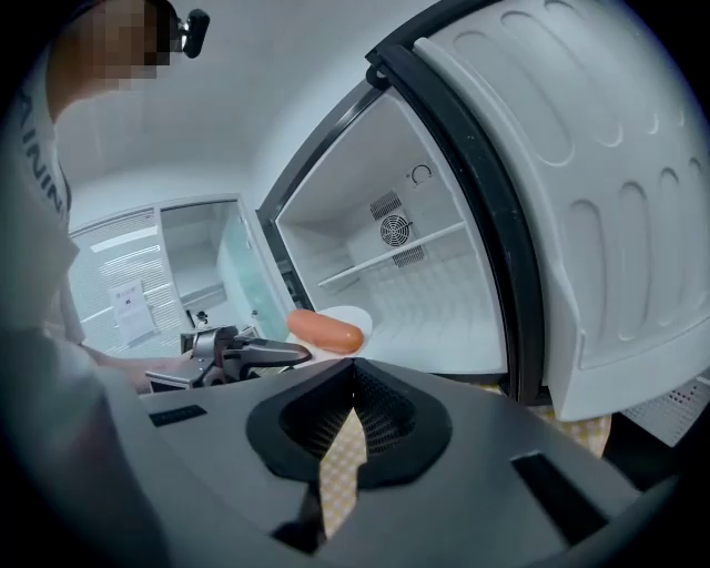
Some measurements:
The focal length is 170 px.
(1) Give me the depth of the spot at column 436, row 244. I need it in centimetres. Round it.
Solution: Roughly 37 cm from the viewpoint.
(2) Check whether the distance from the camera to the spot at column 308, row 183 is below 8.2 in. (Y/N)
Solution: N
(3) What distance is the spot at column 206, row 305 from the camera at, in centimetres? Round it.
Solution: It's about 248 cm away.
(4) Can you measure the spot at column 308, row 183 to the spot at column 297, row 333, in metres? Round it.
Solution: 0.25 m
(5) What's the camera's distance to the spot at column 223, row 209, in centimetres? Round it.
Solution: That's 153 cm.
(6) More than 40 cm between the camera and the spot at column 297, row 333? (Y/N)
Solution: N
